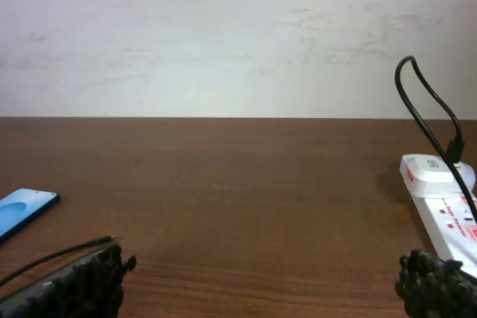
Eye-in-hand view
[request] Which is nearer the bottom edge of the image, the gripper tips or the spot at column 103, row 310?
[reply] the spot at column 103, row 310
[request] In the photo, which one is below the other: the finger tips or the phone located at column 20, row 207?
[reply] the finger tips
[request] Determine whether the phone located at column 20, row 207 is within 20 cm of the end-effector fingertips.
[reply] no
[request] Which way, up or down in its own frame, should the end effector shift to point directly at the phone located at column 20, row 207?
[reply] down
